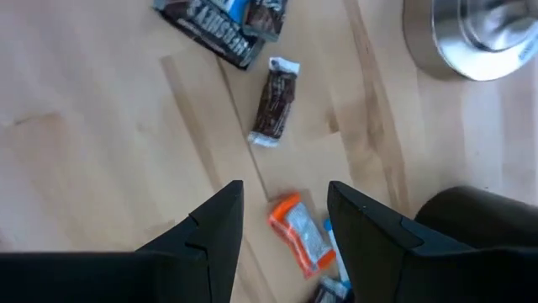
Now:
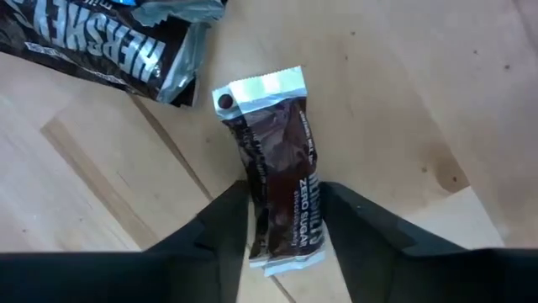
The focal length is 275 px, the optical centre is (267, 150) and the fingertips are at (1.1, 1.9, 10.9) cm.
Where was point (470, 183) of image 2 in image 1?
[339, 130]
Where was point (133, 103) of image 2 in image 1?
[216, 61]
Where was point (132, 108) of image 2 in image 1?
[215, 63]
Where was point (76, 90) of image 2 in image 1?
[188, 46]
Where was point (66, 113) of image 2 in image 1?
[178, 55]
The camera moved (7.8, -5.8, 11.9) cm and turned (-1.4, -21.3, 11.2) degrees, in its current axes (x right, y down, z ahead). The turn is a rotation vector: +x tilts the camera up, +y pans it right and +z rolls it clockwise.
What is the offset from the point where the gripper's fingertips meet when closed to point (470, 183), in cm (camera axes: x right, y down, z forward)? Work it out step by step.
Match in image 1: (339, 130)
Lens distortion: small
Without the rotation = (339, 130) rotated by (1.4, 21.3, -11.2) degrees = (459, 91)
Parallax in y = 91 - 183 = -92 px
Pixels from centre = 91 - 150 = -59 px
Depth = (focal length * move down - pixels from centre * move ahead) / parallax = (275 * (-5.8) - (-59) * 11.9) / (-92) = (-1595 - (-702.1)) / (-92) = -892.9 / (-92) = 9.7 cm
Right of the camera = (x - centre x) * depth / focal length = (470 - 267) * 9.7 / 275 = 7.2 cm
Down from the camera = (y - centre y) * depth / focal length = (183 - 150) * 9.7 / 275 = 1.2 cm
Offset = (right, down, depth) - fingertips = (7.2, 1.2, 9.7) - (1.1, 1.9, 10.9) = (6.1, -0.7, -1.2) cm
Between the fingers? no
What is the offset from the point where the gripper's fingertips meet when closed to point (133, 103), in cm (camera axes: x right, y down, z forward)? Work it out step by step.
Match in image 1: (216, 61)
Lens distortion: small
Without the rotation = (216, 61) rotated by (1.4, 21.3, -11.2) degrees = (302, 56)
Parallax in x = 302 - 133 = 169 px
Pixels from centre = 302 - 267 = 35 px
Depth = (focal length * move right - pixels from centre * move ahead) / parallax = (275 * 7.8 - 35 * 11.9) / 169 = (2145 - 416.5) / 169 = 1728.5 / 169 = 10.2 cm
Right of the camera = (x - centre x) * depth / focal length = (133 - 267) * 10.2 / 275 = -5.0 cm
Down from the camera = (y - centre y) * depth / focal length = (103 - 150) * 10.2 / 275 = -1.7 cm
Offset = (right, down, depth) - fingertips = (-5.0, -1.7, 10.2) - (1.1, 1.9, 10.9) = (-6.1, -3.6, -0.7) cm
Between the fingers? no
